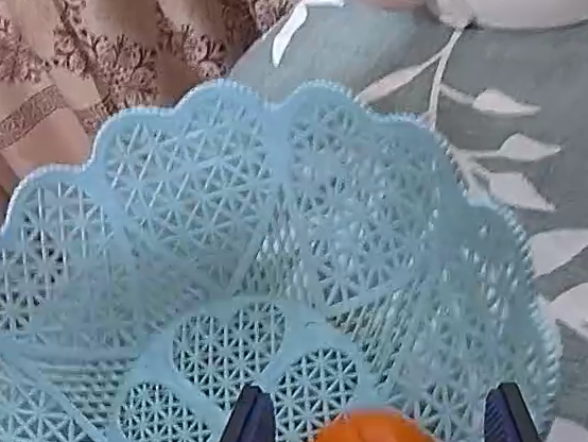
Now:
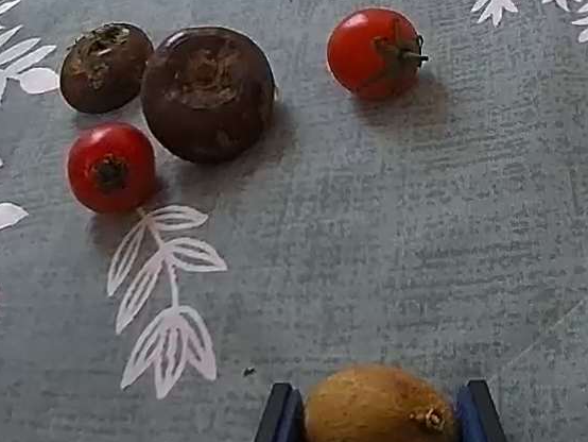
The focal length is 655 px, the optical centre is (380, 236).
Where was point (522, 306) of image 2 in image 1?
out of view
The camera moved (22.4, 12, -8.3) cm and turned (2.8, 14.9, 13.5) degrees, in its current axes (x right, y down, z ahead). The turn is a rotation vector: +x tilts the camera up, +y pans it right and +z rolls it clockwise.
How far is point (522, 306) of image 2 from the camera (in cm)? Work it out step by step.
Same point in image 1: out of view, so can't triangulate
Depth by eye ≈ 13.9 cm
